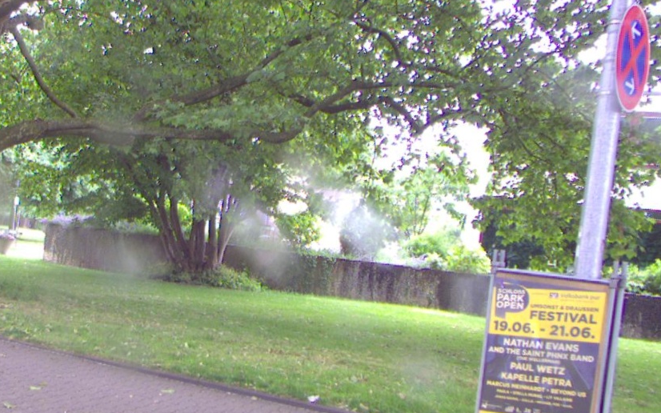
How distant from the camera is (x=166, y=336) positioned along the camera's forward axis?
400 inches

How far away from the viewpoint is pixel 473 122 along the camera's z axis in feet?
50.2

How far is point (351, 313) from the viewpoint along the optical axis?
64.4 ft

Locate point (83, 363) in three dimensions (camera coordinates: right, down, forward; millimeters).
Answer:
(-2680, 1648, 8239)

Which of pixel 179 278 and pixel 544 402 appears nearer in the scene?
pixel 544 402

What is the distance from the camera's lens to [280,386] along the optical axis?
801 cm

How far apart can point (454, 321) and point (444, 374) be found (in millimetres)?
10756

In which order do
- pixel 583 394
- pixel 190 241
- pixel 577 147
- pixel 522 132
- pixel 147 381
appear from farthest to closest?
pixel 190 241 → pixel 577 147 → pixel 522 132 → pixel 147 381 → pixel 583 394

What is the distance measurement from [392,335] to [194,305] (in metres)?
4.22

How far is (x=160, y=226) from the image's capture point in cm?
2354

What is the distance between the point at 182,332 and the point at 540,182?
10756 mm

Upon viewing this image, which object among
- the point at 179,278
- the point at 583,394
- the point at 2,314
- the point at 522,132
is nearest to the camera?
the point at 583,394

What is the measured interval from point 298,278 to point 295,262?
52 cm

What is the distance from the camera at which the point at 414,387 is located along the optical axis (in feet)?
28.5

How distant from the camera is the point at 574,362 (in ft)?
15.6

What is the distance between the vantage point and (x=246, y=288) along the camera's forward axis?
2557cm

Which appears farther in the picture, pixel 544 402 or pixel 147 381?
pixel 147 381

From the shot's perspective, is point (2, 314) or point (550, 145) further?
point (550, 145)

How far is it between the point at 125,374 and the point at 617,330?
5126mm

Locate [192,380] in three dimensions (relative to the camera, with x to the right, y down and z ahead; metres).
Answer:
(-1.43, 1.74, 8.06)

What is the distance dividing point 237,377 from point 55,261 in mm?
22734

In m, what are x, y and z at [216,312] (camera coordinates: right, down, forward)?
(-2.27, 2.04, 15.69)

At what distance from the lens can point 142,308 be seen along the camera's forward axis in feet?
46.8
